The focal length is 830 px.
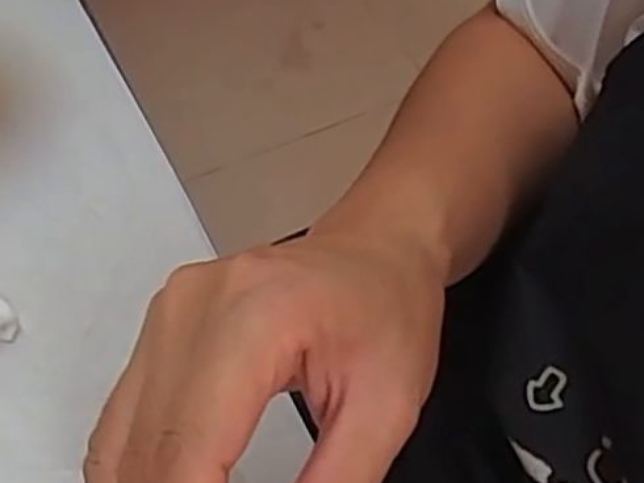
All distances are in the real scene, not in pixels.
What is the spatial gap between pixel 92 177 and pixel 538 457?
189 millimetres

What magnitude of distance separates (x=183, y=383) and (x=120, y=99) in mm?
210

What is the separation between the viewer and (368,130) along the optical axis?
1.289 metres

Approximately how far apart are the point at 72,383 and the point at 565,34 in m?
0.227

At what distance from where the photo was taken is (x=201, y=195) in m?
1.185

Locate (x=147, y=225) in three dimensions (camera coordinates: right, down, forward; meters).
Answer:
(-0.068, -0.006, 0.318)

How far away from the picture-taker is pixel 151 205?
0.322 m

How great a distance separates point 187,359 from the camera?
0.581 feet

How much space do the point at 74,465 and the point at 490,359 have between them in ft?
0.470

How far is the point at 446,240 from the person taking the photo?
24.7 centimetres

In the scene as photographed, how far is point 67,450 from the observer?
277 millimetres

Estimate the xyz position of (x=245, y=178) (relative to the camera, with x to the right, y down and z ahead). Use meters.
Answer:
(-0.115, -0.093, 1.206)

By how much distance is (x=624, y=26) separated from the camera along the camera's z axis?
28.6 centimetres

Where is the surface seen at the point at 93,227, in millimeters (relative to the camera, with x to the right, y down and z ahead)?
(-89, -6, 315)

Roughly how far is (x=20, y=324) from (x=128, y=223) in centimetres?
5.6

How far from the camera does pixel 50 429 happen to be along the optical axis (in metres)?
0.279

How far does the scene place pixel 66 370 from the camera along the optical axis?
291mm
